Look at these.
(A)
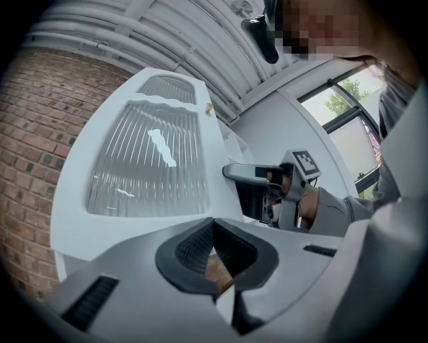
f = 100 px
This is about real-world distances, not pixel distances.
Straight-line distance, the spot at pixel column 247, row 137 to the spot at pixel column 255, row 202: 141.9 cm.
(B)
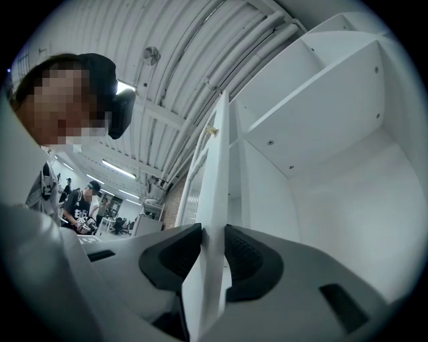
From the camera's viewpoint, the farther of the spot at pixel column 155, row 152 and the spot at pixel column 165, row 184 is the spot at pixel column 165, row 184.
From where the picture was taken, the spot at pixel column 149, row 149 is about 222.5 cm away.
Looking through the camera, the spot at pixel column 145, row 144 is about 206.0 cm away.
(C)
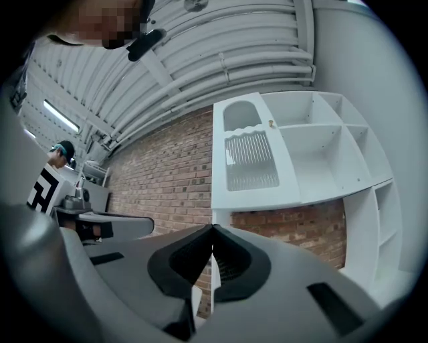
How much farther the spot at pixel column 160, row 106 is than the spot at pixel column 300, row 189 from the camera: 67.9 cm.
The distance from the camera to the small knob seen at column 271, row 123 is 37.8 cm.
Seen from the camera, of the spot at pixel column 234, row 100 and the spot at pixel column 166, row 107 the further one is the spot at pixel column 166, row 107.
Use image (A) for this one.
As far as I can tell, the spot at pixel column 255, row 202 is 19.6 cm from the camera.
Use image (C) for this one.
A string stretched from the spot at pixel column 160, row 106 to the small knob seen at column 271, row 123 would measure 141.5 cm.
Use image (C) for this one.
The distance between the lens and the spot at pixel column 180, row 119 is 129.3 cm.
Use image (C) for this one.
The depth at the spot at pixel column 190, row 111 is 129.2 cm.
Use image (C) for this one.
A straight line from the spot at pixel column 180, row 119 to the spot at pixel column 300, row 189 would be 153.1 cm long.
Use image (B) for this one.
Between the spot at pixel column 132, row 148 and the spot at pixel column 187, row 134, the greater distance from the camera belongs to the spot at pixel column 132, row 148.
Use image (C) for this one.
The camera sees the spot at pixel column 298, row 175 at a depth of 48.0 cm.
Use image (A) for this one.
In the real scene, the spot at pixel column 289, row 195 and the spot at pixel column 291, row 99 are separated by 164.7 cm, point to point.
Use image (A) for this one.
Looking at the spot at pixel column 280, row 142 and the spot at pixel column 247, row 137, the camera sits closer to the spot at pixel column 280, row 142.
